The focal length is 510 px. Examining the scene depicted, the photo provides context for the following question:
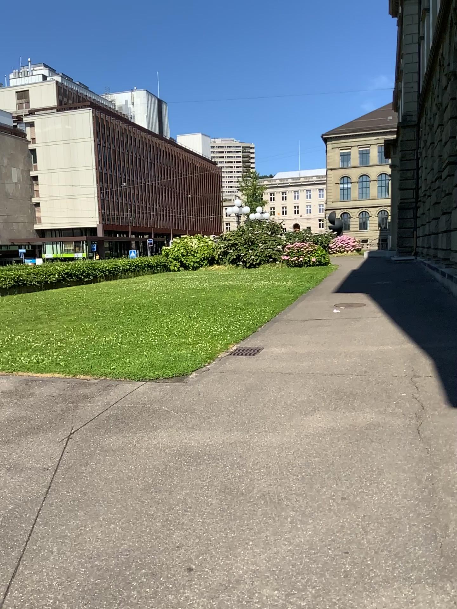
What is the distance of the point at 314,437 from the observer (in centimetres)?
377

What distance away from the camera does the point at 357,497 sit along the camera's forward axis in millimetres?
2850

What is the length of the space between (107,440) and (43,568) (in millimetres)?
1551

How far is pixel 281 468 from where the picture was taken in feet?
10.7

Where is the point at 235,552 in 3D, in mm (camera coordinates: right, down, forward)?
(38, 1190, 2367)

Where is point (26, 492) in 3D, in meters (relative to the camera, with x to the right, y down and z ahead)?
(-1.23, 1.19, 3.10)

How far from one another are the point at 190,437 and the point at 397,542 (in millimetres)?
1842

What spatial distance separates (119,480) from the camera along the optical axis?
3.19 m

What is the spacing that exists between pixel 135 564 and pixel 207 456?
1.19 m

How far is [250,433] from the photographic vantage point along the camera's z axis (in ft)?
12.9

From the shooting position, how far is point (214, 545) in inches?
96.0

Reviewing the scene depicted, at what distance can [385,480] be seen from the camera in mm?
3016

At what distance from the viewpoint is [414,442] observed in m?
3.53

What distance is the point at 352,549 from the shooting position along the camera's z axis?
93.0 inches

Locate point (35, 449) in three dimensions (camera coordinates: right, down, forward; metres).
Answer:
(-1.38, 1.09, 3.63)
